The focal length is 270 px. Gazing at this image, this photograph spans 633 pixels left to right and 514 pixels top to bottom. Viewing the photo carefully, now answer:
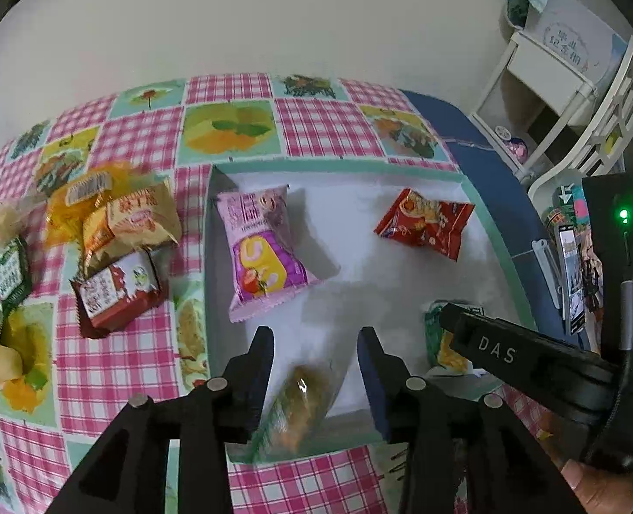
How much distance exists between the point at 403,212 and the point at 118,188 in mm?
261

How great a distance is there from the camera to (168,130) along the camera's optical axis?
25.8cm

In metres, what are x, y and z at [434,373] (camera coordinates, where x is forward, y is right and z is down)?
(0.172, 0.089, 0.086)

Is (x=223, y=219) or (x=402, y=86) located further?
(x=402, y=86)

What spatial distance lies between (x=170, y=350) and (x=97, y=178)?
6.49 inches

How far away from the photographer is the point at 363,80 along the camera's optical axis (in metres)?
0.409

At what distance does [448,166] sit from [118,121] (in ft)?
1.534

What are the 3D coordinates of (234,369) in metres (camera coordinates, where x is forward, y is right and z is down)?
(0.084, -0.028, 0.039)

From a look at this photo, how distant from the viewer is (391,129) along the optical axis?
0.340m

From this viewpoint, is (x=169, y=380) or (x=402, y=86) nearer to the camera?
(x=169, y=380)

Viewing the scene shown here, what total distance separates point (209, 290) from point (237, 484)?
13.8 cm

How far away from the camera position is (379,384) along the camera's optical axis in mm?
80

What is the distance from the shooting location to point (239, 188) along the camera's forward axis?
23.5 centimetres

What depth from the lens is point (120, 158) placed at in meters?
0.230

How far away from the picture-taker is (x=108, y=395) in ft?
0.434

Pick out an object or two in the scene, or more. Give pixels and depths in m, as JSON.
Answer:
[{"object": "checked tablecloth", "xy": [324, 124], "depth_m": 0.309}]

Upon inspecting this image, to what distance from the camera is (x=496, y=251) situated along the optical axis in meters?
0.252

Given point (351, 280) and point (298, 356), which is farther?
point (351, 280)
